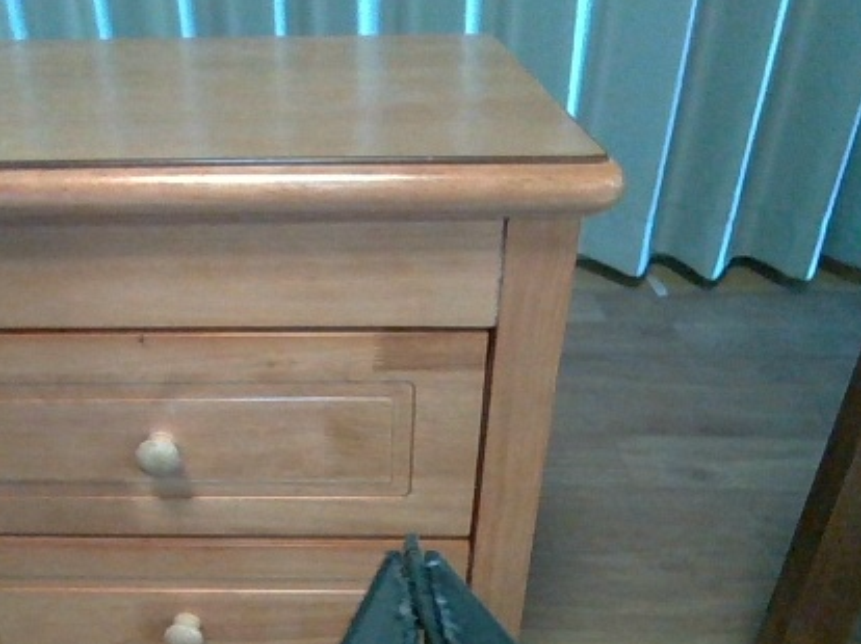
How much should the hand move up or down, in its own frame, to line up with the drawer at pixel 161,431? Down: 19.3 centimetres.
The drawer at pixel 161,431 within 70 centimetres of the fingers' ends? Yes.
